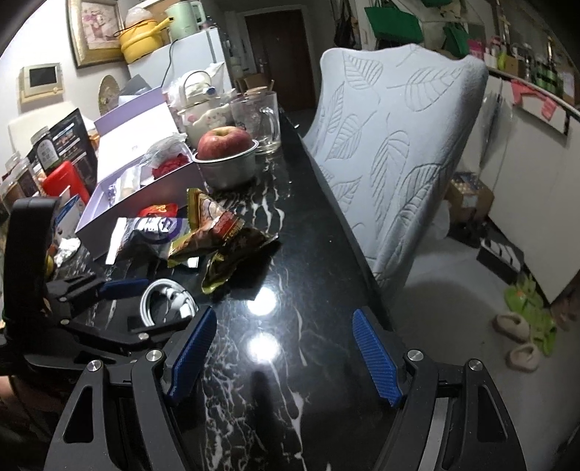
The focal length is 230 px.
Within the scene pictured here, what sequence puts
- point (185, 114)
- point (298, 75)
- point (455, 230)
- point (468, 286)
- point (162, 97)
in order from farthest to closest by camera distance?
point (298, 75), point (455, 230), point (468, 286), point (162, 97), point (185, 114)

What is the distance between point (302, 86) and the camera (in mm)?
3241

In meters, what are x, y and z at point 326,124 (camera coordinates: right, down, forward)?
(0.090, -0.272, 0.503)

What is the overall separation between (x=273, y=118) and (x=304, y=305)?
11.55 inches

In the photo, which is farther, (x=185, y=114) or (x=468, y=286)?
(x=468, y=286)

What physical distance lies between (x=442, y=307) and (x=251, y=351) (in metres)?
1.04

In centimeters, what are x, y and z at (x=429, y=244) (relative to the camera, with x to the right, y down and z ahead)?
(78.7, 4.4, 111.5)

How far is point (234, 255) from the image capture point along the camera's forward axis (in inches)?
7.24

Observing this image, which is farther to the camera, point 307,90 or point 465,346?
point 307,90

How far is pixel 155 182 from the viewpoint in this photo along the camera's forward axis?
0.27 meters

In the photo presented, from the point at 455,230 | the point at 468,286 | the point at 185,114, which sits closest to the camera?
the point at 185,114

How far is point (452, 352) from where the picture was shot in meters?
0.68

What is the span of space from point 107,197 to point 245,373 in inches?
19.46

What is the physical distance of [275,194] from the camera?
29.1 centimetres

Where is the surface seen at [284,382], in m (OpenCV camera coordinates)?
(-0.003, 0.097, 0.129)

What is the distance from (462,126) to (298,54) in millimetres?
3886

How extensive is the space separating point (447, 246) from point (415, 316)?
509 mm

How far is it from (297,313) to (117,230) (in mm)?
230

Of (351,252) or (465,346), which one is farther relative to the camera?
(465,346)

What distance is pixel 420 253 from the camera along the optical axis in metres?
1.08

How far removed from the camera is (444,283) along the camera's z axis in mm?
926

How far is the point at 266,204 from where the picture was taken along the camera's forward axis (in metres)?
0.28

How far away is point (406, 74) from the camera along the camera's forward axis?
27.7 cm
